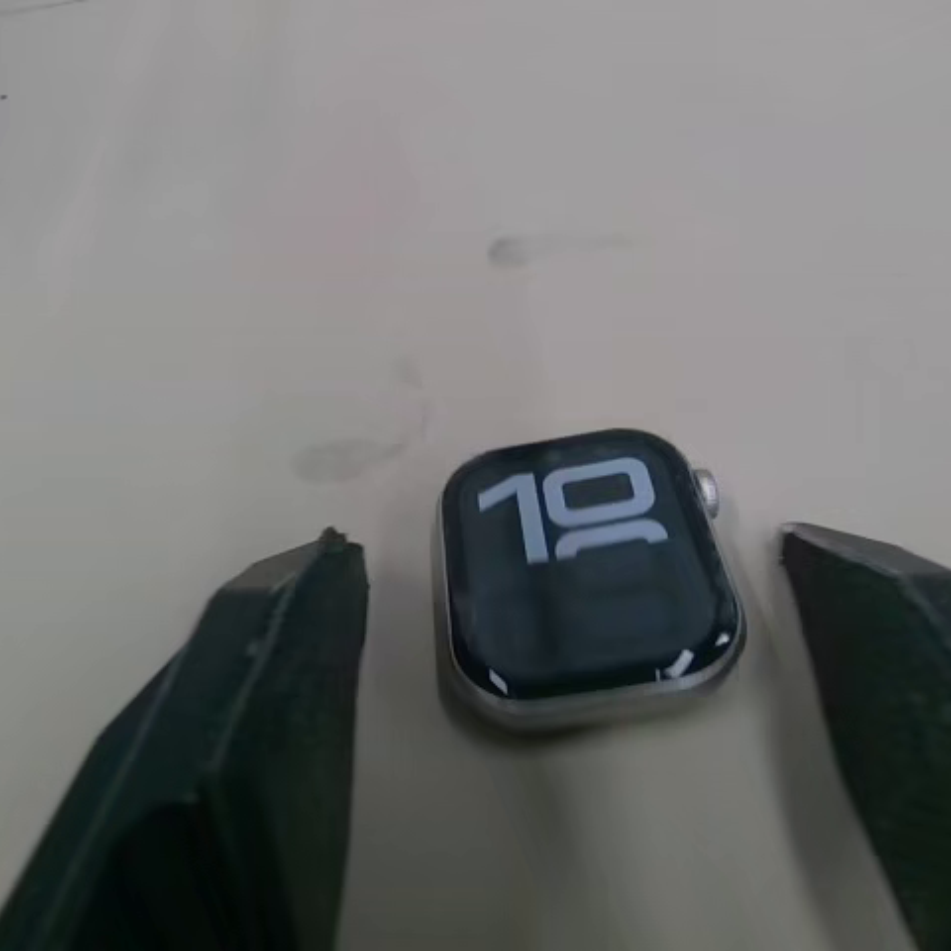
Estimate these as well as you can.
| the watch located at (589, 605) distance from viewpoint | 3.4 inches |
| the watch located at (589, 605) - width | 1.3 inches |
